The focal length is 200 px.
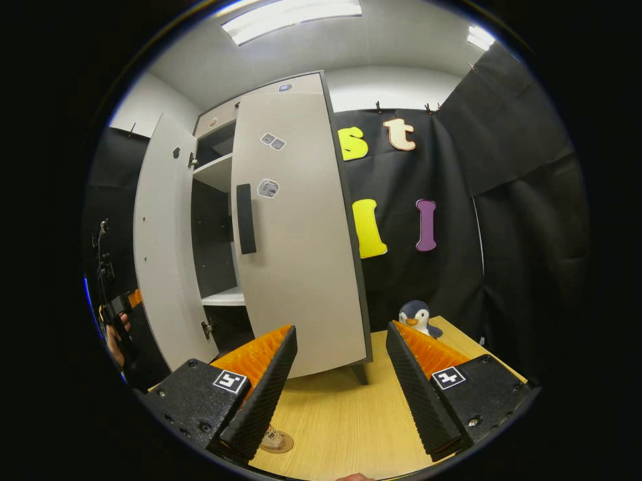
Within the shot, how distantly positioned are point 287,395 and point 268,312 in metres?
0.321

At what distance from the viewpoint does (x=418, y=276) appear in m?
0.904

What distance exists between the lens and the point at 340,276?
0.374 m

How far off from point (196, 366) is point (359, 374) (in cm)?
53.9

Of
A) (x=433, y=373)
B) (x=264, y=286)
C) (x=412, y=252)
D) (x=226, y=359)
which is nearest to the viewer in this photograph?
(x=433, y=373)

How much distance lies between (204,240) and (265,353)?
683 mm

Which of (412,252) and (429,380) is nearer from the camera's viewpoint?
(429,380)

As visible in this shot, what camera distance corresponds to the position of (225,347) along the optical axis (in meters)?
0.569

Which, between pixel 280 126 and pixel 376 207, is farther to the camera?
pixel 376 207

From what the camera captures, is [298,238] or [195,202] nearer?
[298,238]

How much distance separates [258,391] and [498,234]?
111.8 centimetres

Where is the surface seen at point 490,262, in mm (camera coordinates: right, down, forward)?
(891, 106, 768)

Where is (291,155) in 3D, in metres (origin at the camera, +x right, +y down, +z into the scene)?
(-0.064, -0.203, 0.388)

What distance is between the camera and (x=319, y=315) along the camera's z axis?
0.360m

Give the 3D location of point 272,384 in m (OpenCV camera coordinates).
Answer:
(-0.028, 0.084, 0.076)

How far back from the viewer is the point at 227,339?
613 mm

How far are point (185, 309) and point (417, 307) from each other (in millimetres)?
682

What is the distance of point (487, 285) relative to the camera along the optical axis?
79.3 centimetres

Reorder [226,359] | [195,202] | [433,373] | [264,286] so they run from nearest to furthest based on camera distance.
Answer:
[433,373]
[226,359]
[264,286]
[195,202]

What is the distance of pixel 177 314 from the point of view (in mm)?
415

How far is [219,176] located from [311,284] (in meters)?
0.594

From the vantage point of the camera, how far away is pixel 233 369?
0.076 metres

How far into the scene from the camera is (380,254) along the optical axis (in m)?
0.925
